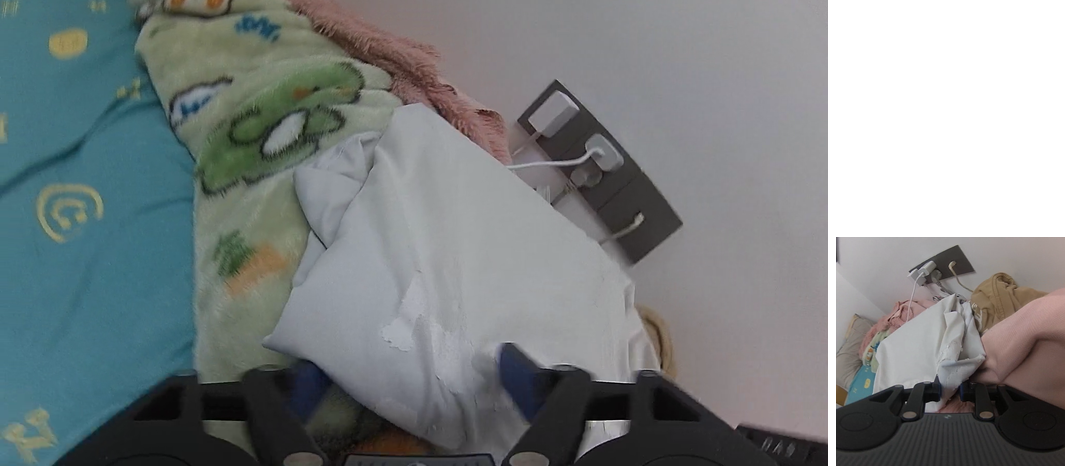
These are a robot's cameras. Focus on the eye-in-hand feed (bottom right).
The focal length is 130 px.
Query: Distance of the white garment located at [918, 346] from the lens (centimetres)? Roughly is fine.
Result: About 23 cm.
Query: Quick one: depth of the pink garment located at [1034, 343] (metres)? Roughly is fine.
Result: About 0.08 m.
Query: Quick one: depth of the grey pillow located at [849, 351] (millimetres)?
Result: About 882 mm.
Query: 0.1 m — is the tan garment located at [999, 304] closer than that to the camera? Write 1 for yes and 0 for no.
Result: 0
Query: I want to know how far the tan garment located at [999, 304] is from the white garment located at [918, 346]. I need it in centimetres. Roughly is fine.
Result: About 16 cm.
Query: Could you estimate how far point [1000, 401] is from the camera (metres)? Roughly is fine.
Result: About 0.07 m.
